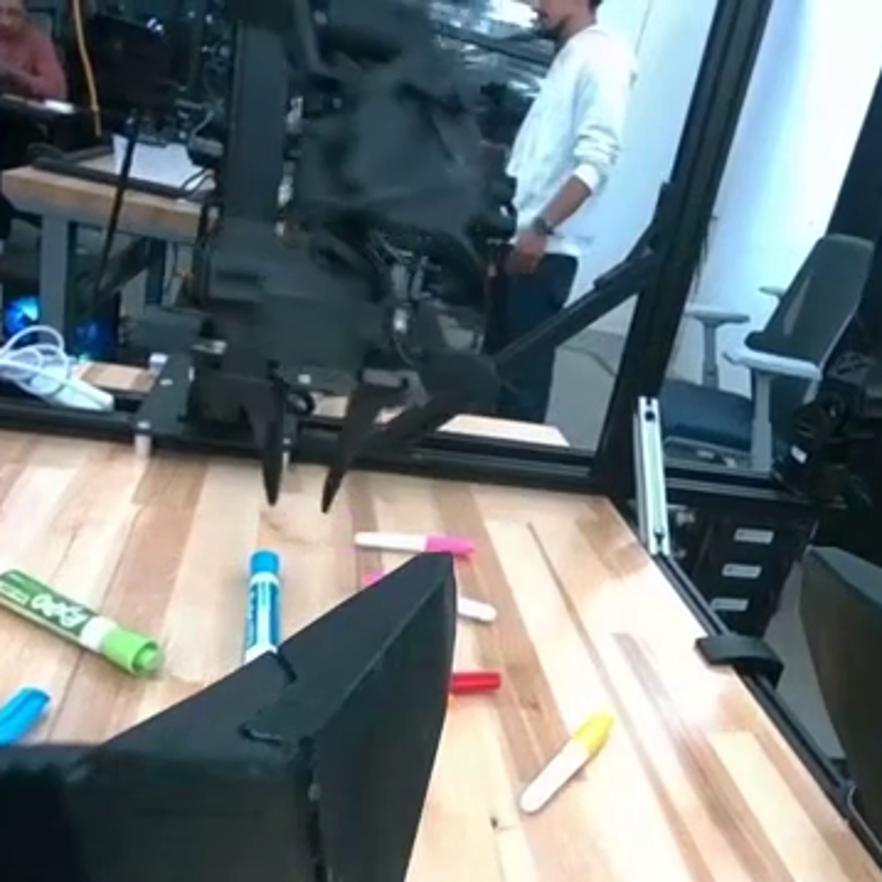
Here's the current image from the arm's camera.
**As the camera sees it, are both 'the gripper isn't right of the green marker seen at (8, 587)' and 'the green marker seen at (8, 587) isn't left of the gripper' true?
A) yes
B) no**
B

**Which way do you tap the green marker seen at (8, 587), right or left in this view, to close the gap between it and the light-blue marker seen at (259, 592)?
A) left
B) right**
B

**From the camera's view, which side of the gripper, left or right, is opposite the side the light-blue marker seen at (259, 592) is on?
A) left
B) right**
B

